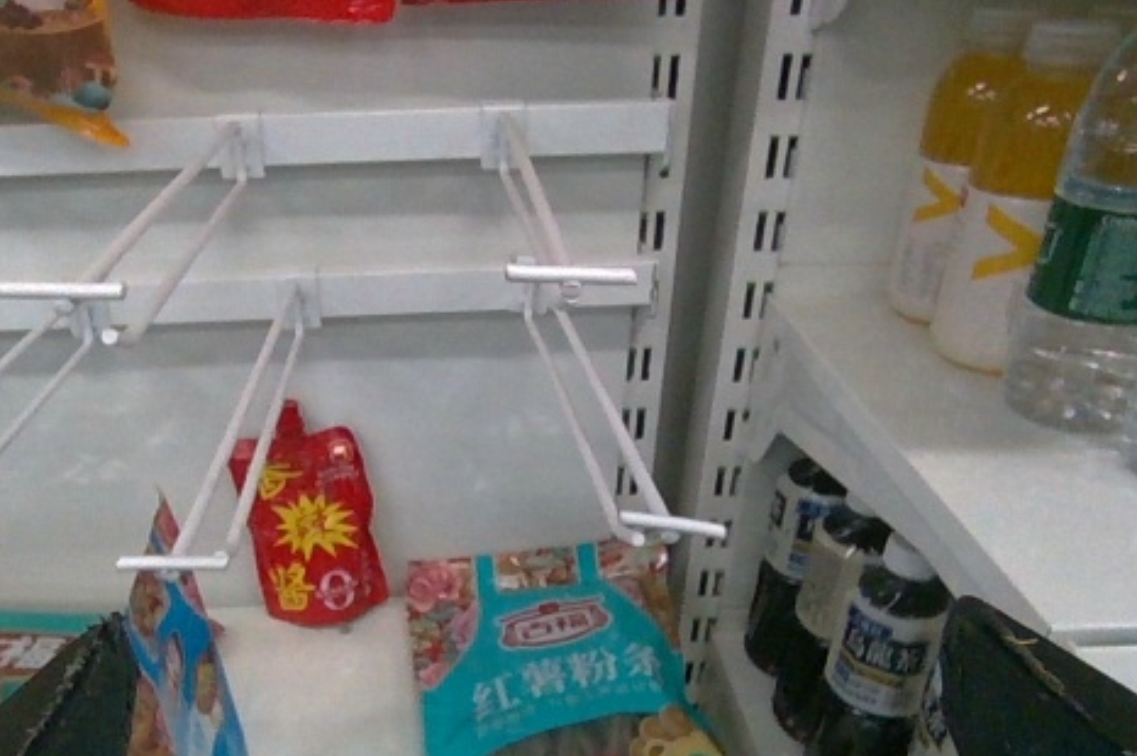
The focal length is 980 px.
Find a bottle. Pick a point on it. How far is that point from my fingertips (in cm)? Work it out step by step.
Where the fingertips would meet: pixel (526, 665), depth: about 10.0 cm
Bottle: pixel (1021, 145), depth: about 48.9 cm
Forward = object depth - fingertip depth = 48.9 - 10.0 = 38.9 cm
Right of the fingertips: about 28.3 cm
Down from the fingertips: about -17.4 cm
Distance = sqrt(forward^2 + right^2 + down^2) = sqrt(38.9^2 + 28.3^2 + (-17.4)^2) = 51.2 cm
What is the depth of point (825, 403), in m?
0.564
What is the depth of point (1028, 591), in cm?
38.0
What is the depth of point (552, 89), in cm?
57.8
